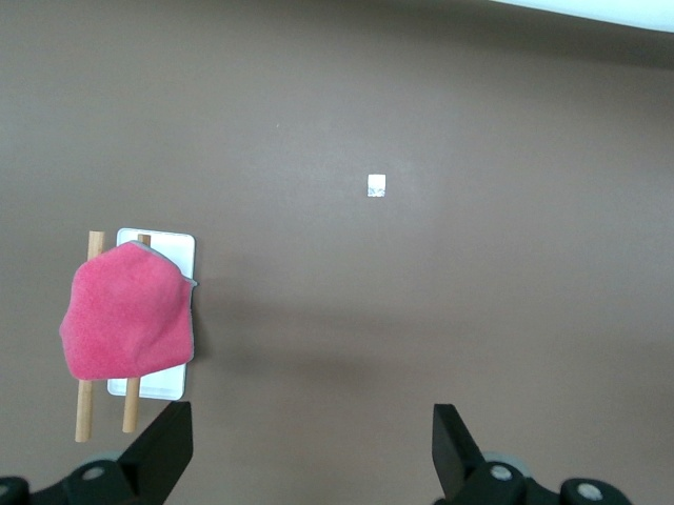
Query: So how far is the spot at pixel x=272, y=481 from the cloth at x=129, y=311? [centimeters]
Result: roughly 34.0 centimeters
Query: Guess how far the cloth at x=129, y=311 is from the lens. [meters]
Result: roughly 0.456 meters
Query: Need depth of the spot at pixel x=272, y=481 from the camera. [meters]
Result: roughly 0.605 meters
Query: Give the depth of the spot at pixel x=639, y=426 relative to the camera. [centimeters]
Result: roughly 62.2 centimeters
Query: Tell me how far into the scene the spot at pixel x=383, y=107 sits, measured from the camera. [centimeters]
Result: roughly 57.0 centimeters
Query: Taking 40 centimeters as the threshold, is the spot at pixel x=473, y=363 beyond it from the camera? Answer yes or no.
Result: yes
